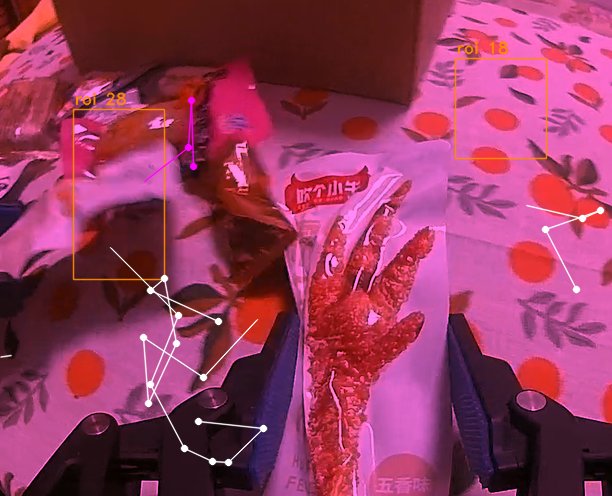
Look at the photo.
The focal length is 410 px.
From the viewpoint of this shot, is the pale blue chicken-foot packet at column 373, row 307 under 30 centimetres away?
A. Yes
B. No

A

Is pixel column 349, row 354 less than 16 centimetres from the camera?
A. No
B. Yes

B

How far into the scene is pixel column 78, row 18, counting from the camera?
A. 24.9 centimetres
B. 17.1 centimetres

A

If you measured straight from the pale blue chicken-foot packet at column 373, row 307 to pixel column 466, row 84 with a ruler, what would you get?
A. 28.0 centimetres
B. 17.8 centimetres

B

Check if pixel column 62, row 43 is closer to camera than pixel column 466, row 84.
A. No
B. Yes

A

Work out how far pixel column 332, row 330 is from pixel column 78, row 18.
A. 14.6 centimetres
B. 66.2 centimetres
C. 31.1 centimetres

C

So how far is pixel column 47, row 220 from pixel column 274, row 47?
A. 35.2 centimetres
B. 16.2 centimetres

B

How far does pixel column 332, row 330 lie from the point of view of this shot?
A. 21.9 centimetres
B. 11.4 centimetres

B

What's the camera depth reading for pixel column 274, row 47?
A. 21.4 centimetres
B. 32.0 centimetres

A

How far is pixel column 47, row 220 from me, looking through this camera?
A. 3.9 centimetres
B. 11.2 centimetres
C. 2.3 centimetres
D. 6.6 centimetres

B

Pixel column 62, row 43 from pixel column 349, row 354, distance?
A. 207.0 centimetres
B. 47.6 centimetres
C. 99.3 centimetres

B

